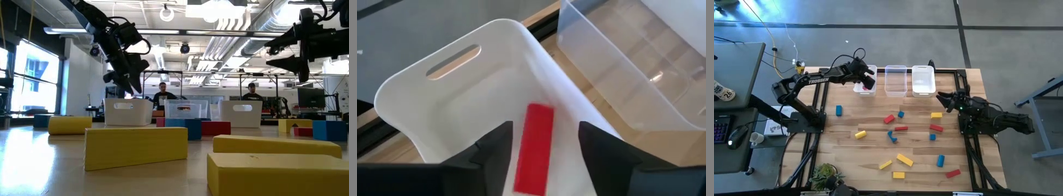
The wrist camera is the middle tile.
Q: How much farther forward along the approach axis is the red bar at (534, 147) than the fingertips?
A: Around 61mm forward.
